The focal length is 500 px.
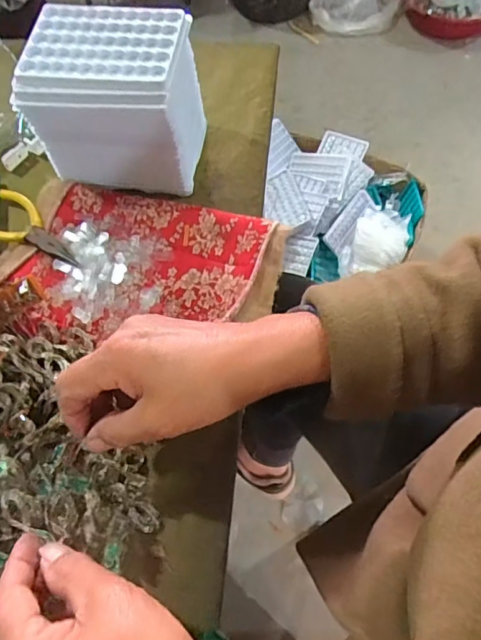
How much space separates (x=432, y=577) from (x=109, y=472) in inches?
8.42

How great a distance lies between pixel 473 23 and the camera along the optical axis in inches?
56.32

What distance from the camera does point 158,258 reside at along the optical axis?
42.4cm

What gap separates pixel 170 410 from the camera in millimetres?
273

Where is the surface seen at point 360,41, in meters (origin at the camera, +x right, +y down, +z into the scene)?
(0.369, -0.861, 1.541)

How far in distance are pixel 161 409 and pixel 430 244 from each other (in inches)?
42.26

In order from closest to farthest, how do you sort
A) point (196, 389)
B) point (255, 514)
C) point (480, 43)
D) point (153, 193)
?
1. point (196, 389)
2. point (153, 193)
3. point (255, 514)
4. point (480, 43)

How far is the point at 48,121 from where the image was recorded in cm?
40.3

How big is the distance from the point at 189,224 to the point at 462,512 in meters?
0.303

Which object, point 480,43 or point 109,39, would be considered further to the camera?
point 480,43

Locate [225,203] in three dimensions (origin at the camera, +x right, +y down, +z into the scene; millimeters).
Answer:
(-14, -108, 459)

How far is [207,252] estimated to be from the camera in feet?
1.381

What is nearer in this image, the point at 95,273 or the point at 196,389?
the point at 196,389

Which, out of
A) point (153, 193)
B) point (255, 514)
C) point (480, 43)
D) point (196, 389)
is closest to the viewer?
point (196, 389)

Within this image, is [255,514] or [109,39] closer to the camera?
[109,39]

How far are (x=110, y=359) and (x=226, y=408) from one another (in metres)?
0.070

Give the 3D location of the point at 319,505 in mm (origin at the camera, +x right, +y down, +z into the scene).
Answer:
(156, 369, 986)

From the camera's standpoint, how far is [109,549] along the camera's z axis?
1.097 ft

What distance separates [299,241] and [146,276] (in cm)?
56.8

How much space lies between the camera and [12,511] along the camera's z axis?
324mm

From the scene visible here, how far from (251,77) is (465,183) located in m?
0.950

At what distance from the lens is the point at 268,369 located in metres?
0.277

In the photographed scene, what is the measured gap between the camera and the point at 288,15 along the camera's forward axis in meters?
1.580
